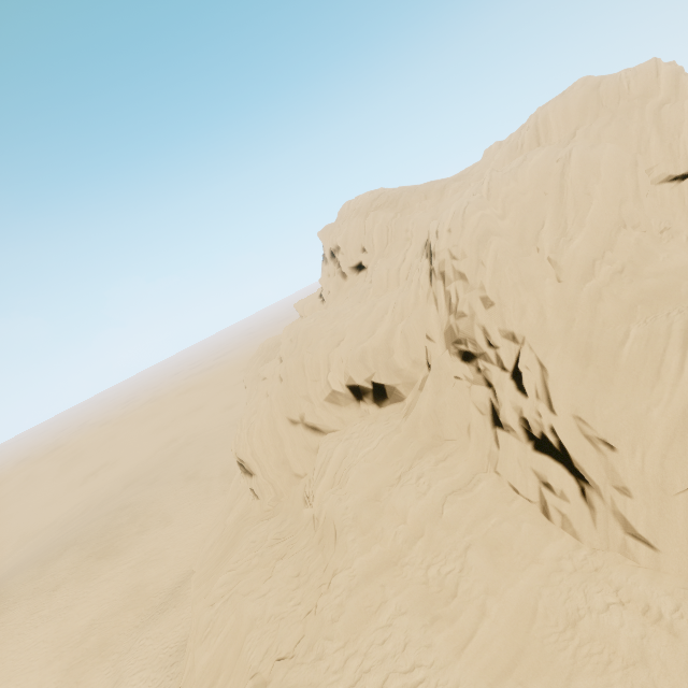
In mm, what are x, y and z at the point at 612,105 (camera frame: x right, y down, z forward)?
(16495, -14644, 21156)

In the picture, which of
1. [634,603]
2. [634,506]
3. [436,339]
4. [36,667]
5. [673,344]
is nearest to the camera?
[634,603]

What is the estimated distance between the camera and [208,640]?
14.1 m

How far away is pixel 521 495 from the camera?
14.4 metres

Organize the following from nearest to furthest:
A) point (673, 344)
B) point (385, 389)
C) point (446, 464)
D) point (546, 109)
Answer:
point (673, 344) < point (446, 464) < point (385, 389) < point (546, 109)

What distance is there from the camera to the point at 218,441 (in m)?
71.8

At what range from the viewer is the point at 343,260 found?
30281mm

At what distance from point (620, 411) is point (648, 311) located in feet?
16.1

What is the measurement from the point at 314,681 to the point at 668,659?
30.7ft

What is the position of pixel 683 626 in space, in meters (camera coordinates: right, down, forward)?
(8.70, 7.24, 8.83)

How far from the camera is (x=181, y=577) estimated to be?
1371 inches

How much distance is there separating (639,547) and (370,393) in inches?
506

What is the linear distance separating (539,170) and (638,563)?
63.2 ft

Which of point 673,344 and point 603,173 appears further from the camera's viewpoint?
point 603,173

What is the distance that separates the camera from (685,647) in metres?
8.58

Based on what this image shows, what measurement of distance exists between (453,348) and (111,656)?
37309 mm

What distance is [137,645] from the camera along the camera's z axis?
93.4 feet

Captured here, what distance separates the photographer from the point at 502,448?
602 inches

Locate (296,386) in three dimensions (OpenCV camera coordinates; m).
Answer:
(-2.93, 2.60, 21.06)

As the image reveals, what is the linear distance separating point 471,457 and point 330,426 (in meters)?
8.44

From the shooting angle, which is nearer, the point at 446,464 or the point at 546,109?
the point at 446,464

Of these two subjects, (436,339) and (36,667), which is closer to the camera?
(436,339)

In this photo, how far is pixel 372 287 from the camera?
24406 mm
